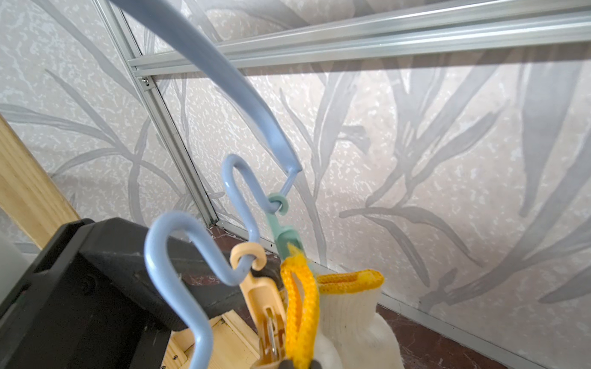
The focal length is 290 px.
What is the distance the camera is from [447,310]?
1.418ft

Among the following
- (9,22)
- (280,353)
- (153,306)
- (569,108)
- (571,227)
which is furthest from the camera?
(9,22)

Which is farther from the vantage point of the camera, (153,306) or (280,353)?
(153,306)

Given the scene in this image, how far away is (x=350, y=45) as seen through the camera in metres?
0.293

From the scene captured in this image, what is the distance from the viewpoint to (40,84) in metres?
0.543

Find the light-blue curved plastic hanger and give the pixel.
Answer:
[250, 105]

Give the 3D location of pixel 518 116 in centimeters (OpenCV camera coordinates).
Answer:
(20.2, -5.6, 26.6)

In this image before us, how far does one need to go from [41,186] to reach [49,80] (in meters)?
0.348

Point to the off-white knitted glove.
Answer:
(363,327)

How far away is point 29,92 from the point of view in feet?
1.753

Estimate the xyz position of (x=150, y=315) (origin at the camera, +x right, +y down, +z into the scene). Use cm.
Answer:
(-7.4, 6.3, 14.4)

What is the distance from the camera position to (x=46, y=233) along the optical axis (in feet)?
1.064

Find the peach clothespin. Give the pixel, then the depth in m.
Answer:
(261, 301), 0.118 m

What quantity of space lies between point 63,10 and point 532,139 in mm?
743

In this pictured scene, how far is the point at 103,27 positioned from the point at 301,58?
1.614 ft

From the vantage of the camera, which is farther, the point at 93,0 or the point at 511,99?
the point at 93,0

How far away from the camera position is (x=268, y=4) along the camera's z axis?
0.377m

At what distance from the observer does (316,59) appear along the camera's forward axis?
32.4cm

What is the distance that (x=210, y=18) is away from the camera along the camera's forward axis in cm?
45.2

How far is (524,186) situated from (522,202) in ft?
0.061
